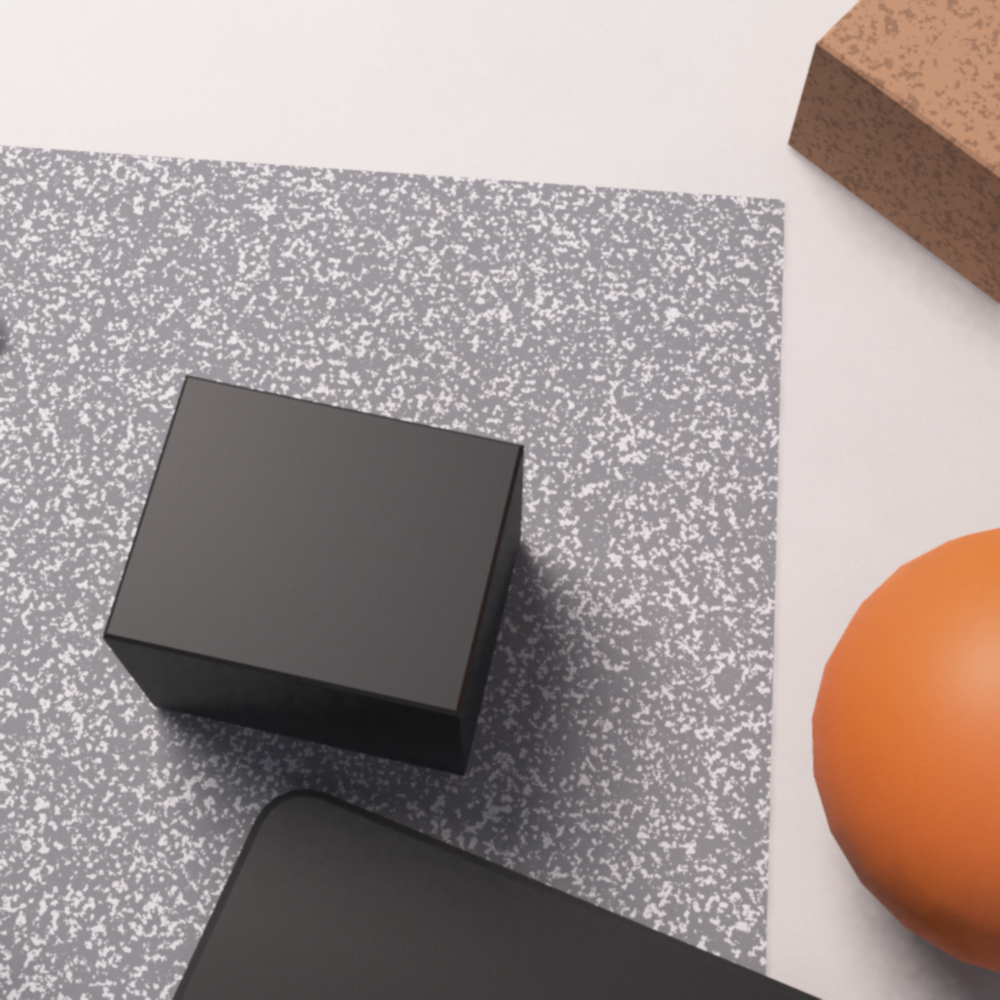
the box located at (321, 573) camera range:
32 cm
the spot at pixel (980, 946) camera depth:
30 cm
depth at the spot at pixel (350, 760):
36 cm
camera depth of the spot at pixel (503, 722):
36 cm
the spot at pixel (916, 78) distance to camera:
37 cm
